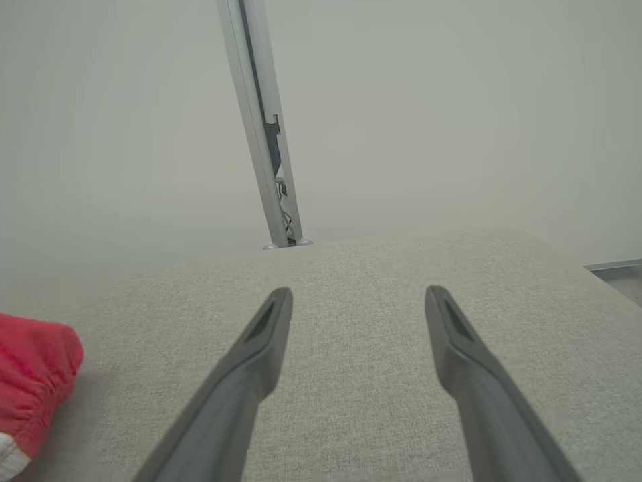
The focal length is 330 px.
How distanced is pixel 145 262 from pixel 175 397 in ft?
2.003

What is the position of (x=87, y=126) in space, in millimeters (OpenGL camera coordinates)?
(-421, 205, -646)

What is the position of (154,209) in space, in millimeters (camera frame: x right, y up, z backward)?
(-338, 63, -715)

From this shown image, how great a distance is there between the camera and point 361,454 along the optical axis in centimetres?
17.7

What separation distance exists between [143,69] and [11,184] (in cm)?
35.1

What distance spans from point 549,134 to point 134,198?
86.5 centimetres

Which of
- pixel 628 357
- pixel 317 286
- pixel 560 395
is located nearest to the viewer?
pixel 560 395

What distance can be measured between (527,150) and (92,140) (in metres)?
0.860

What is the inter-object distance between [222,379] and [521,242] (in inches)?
17.24

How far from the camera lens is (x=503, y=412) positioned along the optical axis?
0.193 feet

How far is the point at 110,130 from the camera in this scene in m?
0.650

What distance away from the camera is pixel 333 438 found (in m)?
0.187

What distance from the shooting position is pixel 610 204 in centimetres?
73.1

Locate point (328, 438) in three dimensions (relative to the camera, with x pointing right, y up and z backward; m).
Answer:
(0.004, -0.118, -0.188)

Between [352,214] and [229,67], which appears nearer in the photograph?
[229,67]

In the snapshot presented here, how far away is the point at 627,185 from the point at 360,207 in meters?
0.640

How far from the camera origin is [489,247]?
1.283ft

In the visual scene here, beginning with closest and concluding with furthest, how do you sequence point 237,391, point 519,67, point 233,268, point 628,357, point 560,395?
point 237,391 < point 560,395 < point 628,357 < point 233,268 < point 519,67

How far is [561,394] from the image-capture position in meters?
0.192

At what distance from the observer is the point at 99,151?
66.4 cm

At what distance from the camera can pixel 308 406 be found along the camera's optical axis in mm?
209

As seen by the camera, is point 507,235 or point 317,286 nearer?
point 317,286

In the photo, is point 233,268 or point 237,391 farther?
point 233,268
